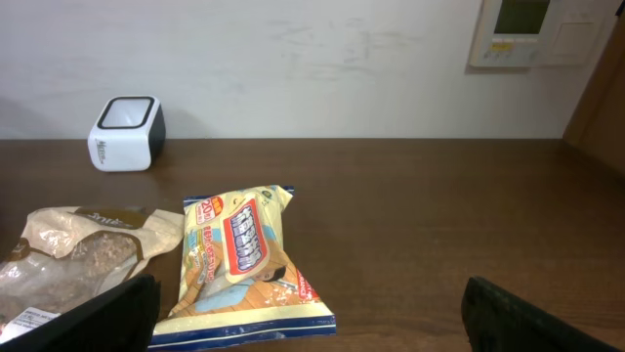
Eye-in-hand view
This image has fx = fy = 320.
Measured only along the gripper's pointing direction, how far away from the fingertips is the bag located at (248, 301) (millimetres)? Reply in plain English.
101 mm forward.

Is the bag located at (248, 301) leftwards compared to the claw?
yes

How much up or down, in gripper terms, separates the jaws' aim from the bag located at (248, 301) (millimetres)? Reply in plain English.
I'd say 111 mm down.

